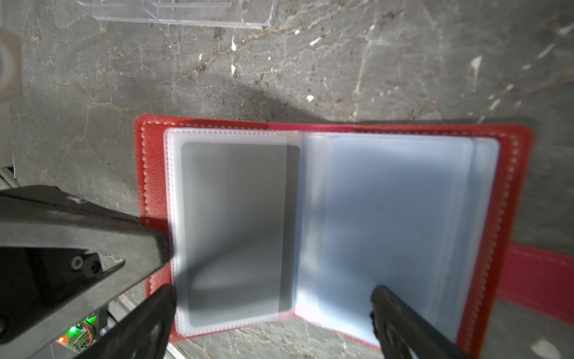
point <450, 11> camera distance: 3.1 inches
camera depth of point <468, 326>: 3.2 inches
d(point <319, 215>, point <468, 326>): 2.8 inches
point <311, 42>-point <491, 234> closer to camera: Point <491, 234>
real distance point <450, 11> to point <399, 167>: 2.4 inches
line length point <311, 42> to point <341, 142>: 2.1 inches
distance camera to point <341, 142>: 3.7 inches
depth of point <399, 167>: 3.3 inches
